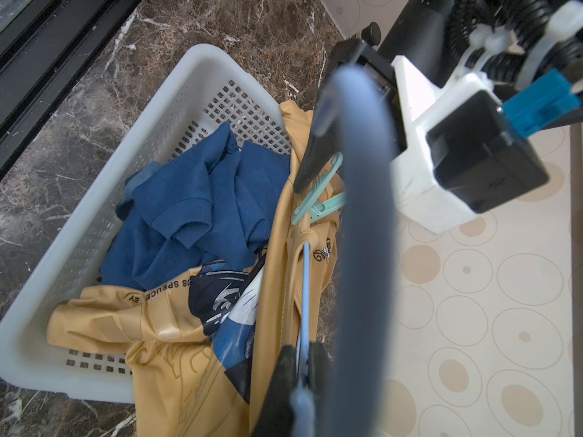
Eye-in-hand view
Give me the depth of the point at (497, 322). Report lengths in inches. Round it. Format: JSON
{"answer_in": 20}
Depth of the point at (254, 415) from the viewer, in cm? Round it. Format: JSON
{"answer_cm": 16}
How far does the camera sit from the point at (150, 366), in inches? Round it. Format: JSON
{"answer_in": 10}
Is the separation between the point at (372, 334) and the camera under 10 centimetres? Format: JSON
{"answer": true}
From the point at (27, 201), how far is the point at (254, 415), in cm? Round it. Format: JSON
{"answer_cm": 31}
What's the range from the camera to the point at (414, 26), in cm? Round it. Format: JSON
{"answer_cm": 14}
